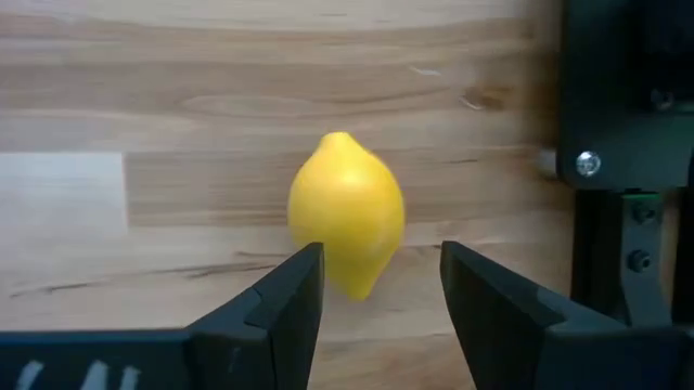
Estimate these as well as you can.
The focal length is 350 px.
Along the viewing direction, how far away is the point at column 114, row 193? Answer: Estimated at 0.149 m.
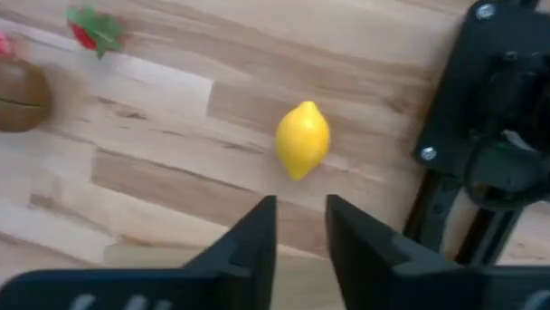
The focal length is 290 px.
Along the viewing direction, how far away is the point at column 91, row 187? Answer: Estimated at 0.301 m.
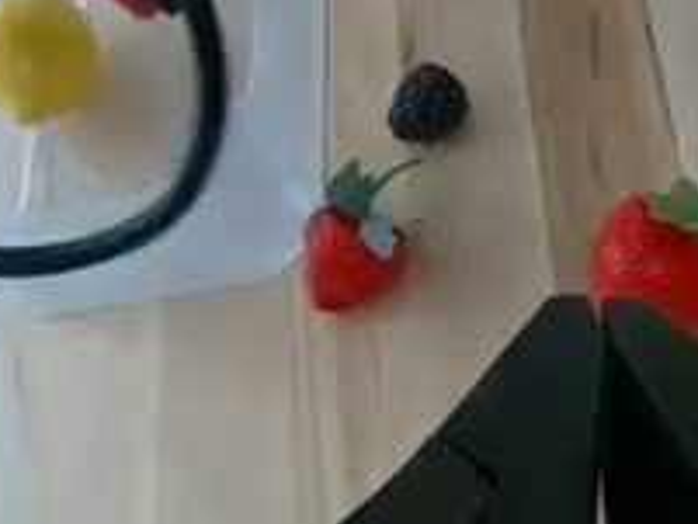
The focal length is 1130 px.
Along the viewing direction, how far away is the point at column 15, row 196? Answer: Estimated at 0.424 m.
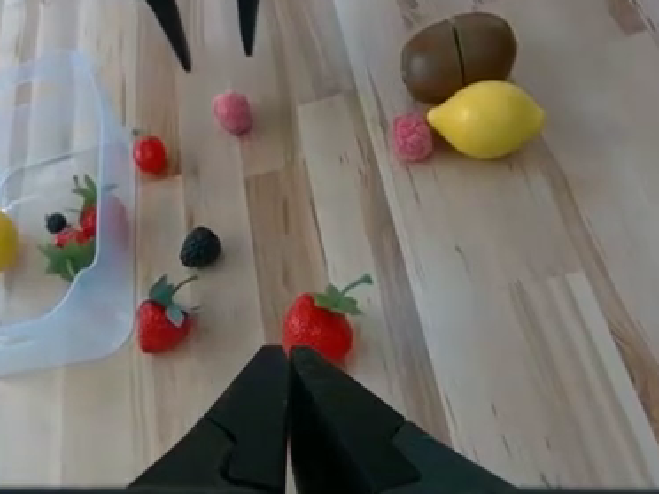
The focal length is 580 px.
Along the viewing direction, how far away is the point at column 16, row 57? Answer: Estimated at 0.483 m.
